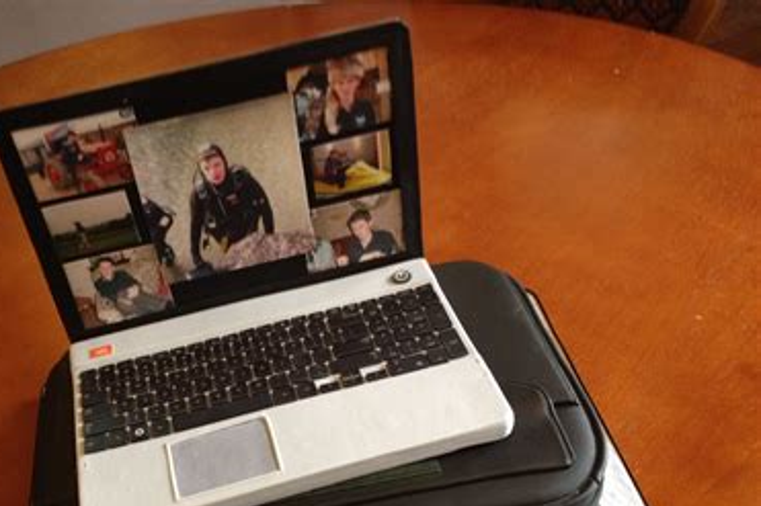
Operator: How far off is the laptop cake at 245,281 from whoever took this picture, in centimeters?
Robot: The camera is 100.9 cm from the laptop cake at 245,281.
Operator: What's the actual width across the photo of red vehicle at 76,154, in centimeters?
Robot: Somewhere near 7.0 cm.
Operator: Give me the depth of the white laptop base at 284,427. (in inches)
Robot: The depth is 36.5 in.
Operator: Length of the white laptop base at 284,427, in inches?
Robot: My estimate is 11.2 in.
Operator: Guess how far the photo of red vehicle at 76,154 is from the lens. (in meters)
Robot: It's roughly 0.934 m from the lens.
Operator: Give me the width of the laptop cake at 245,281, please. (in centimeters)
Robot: Close to 30.9 cm.
